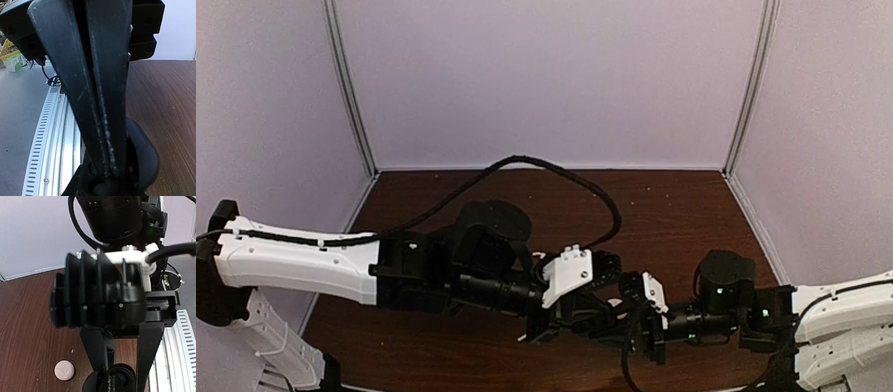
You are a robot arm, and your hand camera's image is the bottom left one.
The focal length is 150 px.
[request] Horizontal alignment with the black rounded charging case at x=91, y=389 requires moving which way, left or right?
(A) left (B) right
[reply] A
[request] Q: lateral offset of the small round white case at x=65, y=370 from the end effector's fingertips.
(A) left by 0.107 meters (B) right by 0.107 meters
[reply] A
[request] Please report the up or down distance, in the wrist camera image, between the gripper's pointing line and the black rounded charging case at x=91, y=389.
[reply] down by 0.003 meters
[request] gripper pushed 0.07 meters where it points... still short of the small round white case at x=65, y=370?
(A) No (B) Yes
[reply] B
